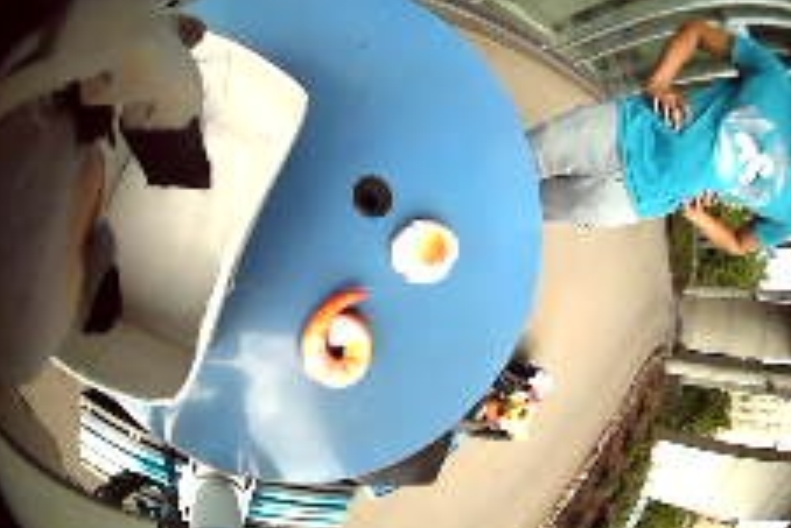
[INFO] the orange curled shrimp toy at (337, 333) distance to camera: 37 centimetres.
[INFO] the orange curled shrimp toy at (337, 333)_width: 10 centimetres.
